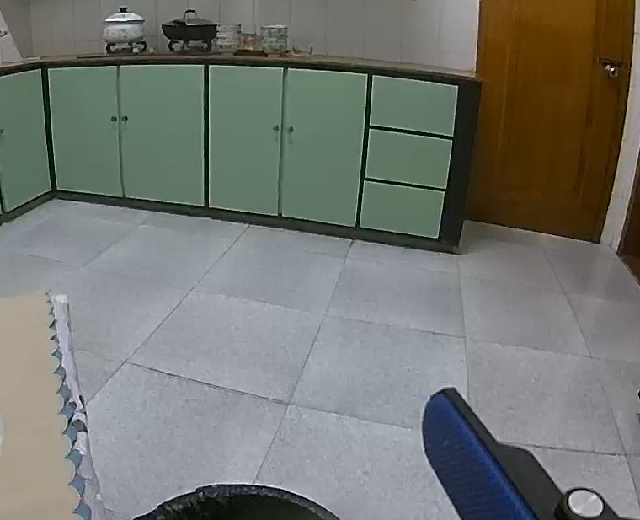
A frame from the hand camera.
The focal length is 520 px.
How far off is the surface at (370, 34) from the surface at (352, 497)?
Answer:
7.0 feet
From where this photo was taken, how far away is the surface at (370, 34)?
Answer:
7.9 feet
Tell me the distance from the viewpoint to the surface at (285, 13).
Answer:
8.0 feet
